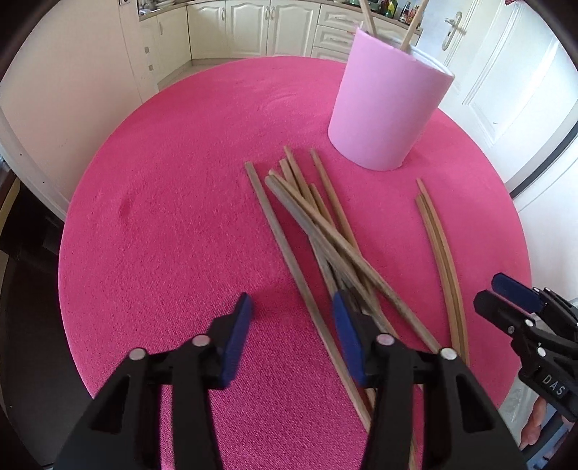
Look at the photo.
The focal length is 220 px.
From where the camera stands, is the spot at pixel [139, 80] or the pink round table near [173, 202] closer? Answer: pink round table near [173, 202]
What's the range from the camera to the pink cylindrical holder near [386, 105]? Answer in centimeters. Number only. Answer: 12.4
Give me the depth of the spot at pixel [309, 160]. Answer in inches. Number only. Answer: 6.9
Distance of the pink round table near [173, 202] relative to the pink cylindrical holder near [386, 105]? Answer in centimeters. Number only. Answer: 16.9
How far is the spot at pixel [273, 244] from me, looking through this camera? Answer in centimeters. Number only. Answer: 14.3
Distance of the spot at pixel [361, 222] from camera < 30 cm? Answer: Yes
